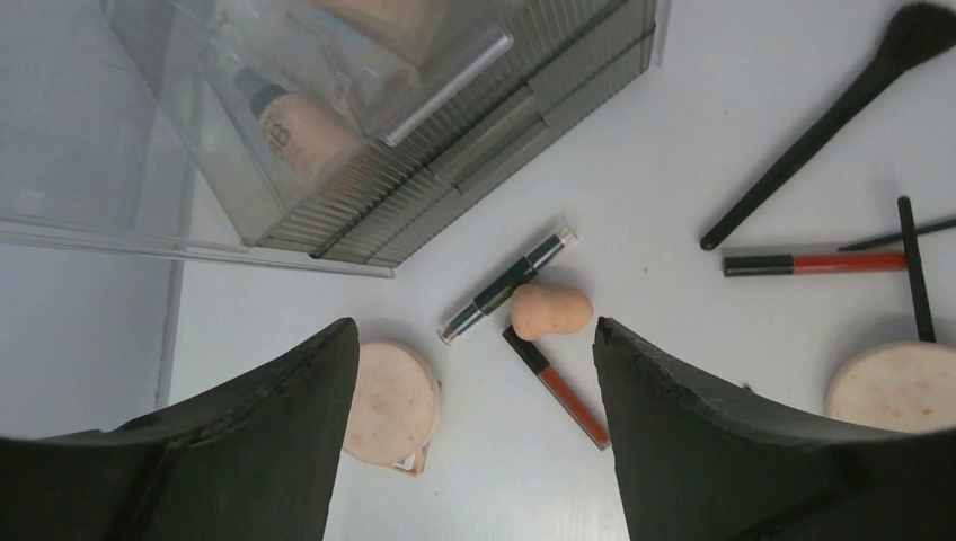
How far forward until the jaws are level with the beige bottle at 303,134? 0.120m more.
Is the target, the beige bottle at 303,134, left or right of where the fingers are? The answer is left.
